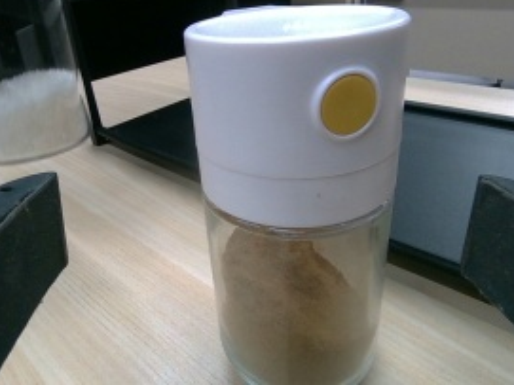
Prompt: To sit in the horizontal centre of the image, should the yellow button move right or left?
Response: left

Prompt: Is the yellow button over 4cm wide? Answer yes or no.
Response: no

